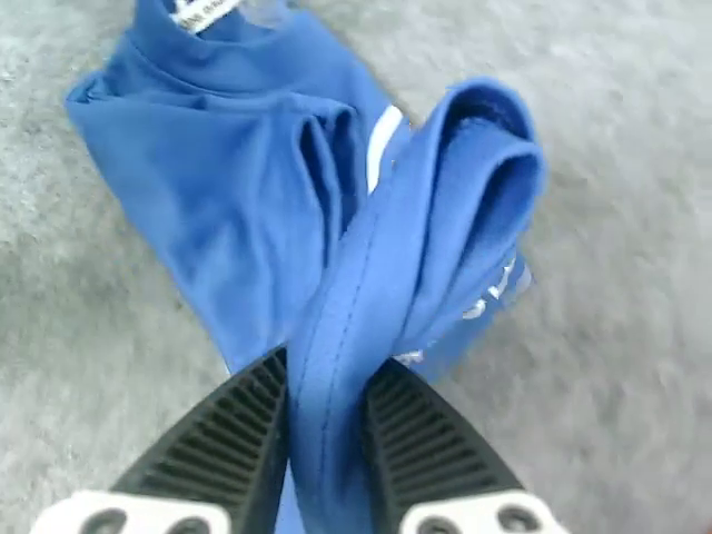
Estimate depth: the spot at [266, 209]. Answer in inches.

approximately 8.0in

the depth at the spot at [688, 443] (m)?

approximately 0.252m

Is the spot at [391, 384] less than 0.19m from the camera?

yes

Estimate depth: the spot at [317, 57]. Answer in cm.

approximately 21.1cm

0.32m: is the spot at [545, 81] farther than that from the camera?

no

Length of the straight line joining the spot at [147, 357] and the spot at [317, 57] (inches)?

approximately 5.9in

